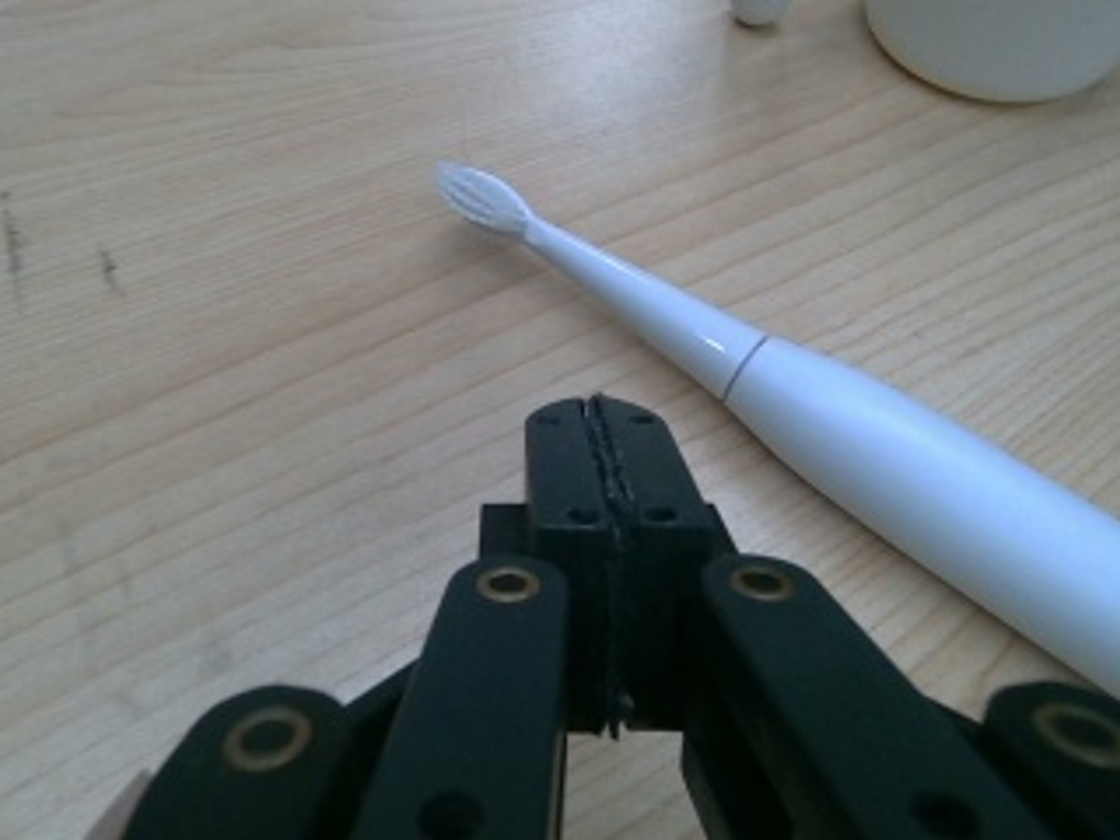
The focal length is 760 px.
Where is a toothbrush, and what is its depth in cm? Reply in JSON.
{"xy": [1104, 596], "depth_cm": 12.0}
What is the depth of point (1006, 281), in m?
0.176
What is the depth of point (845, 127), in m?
0.202
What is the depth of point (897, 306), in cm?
17.3
